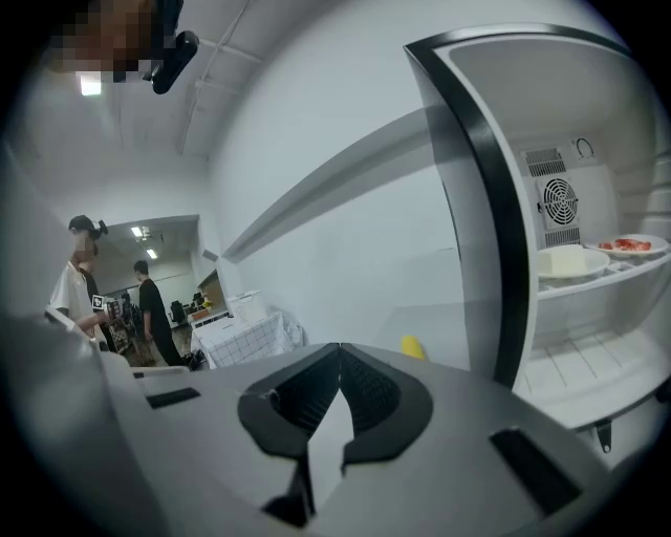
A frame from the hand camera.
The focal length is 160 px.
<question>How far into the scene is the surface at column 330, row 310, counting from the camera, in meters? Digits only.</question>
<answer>1.004</answer>
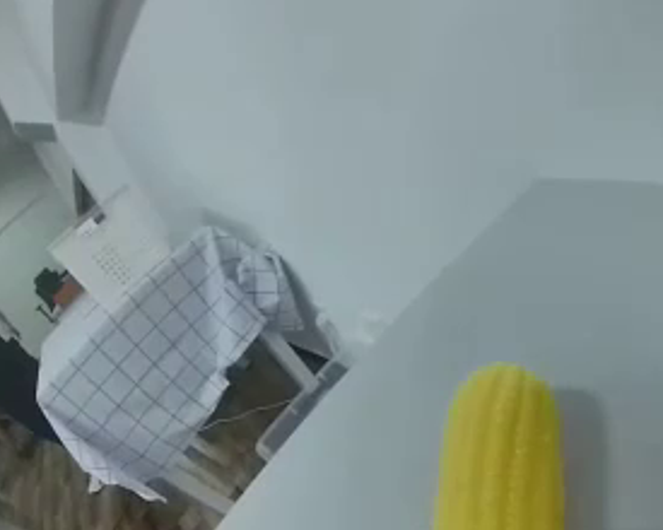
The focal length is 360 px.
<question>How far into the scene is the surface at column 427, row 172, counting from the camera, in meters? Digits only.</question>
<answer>0.506</answer>
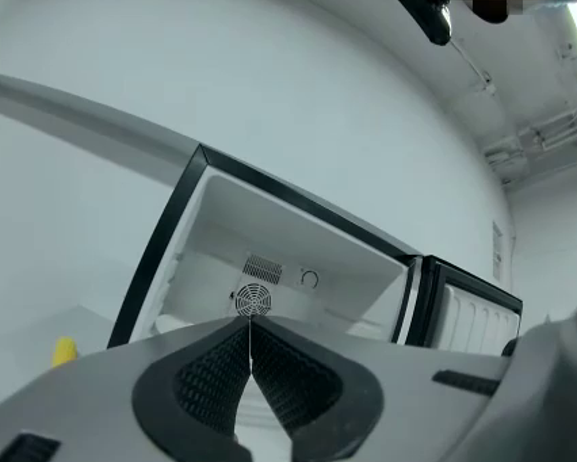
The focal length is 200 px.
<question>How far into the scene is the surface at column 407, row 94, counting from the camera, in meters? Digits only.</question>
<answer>1.277</answer>
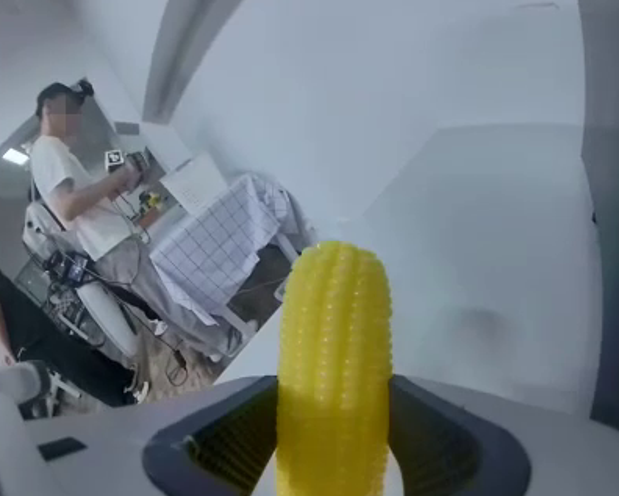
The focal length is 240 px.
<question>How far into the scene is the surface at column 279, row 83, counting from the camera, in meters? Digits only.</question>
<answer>0.740</answer>
